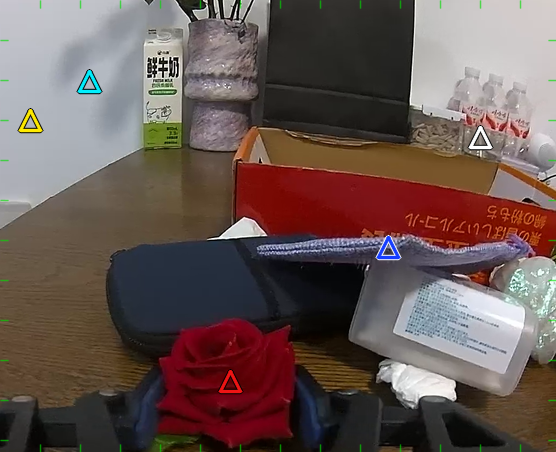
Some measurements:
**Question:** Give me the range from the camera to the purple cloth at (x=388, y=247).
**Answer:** 15.3 cm.

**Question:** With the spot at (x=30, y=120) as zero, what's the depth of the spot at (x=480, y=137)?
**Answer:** -11.4 cm.

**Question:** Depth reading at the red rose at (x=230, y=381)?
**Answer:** 12.7 cm.

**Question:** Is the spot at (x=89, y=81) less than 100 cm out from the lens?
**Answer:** Yes.

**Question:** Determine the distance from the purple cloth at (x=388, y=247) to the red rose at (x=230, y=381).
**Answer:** 7.8 cm.

